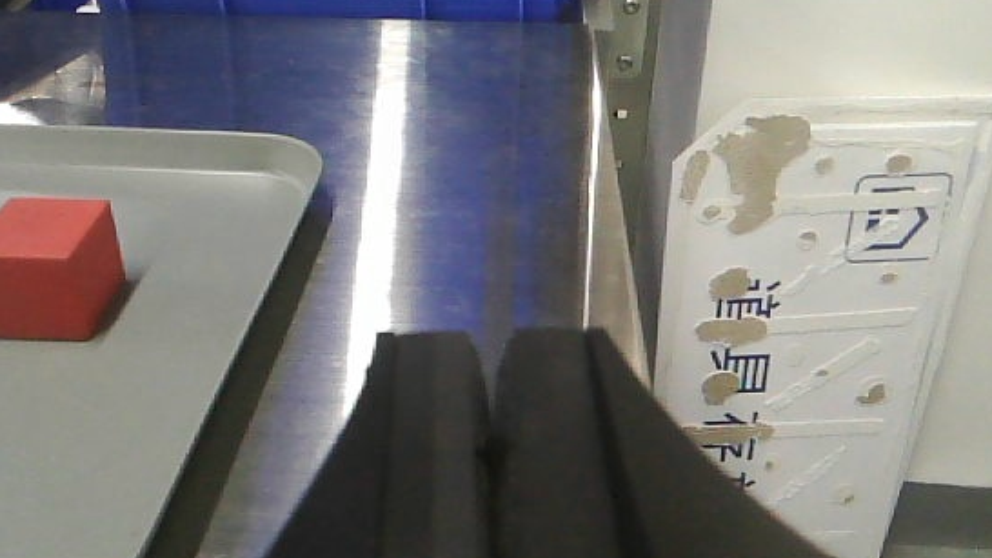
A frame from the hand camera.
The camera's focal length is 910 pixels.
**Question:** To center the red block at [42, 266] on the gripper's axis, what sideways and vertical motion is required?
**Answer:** left: 14.7 centimetres and down: 7.3 centimetres

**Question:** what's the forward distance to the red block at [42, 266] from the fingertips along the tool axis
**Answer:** ~16.8 centimetres

